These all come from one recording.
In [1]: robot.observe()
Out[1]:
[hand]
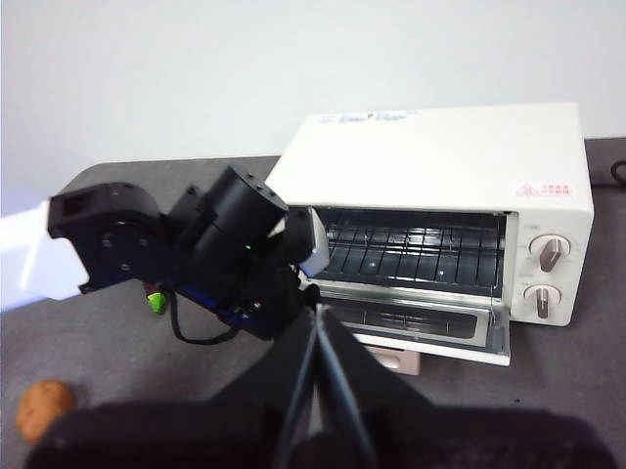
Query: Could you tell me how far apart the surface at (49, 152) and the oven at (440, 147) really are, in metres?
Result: It comes to 1.016 m.
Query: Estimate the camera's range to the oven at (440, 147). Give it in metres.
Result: Around 0.524 m.
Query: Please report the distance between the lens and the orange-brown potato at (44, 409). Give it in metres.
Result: Around 0.547 m.
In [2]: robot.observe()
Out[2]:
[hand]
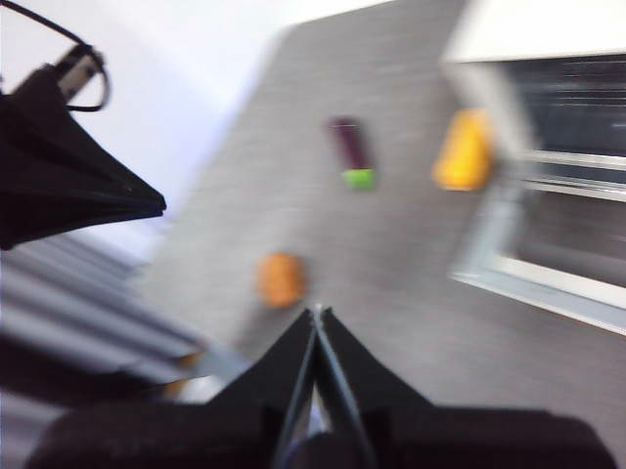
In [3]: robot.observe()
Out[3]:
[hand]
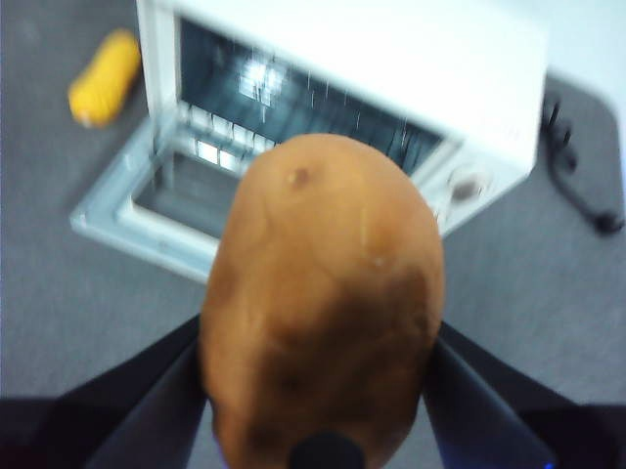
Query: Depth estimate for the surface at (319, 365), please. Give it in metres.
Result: The surface at (319, 365) sits about 0.085 m away.
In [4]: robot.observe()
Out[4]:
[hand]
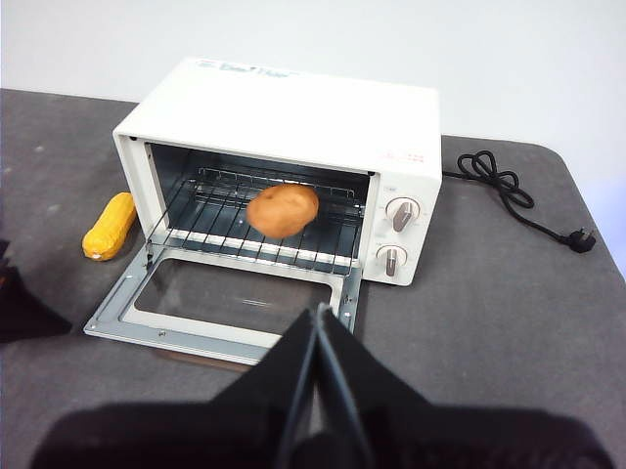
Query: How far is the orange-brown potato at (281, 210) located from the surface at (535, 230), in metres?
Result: roughly 0.439 m
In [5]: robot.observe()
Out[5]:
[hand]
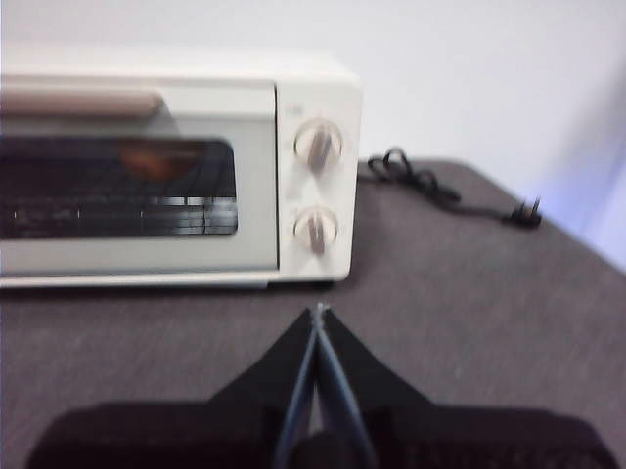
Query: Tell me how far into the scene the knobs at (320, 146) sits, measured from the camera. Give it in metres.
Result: The camera is 0.331 m from the knobs at (320, 146).
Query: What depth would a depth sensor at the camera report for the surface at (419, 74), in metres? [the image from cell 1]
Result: Depth: 0.781 m.
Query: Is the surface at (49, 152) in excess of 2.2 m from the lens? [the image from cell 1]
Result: No
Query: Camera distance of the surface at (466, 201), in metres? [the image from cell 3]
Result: 0.440 m.
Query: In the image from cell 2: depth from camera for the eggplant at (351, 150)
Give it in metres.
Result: 0.729 m.
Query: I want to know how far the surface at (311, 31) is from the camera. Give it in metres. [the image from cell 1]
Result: The surface at (311, 31) sits about 0.771 m away.
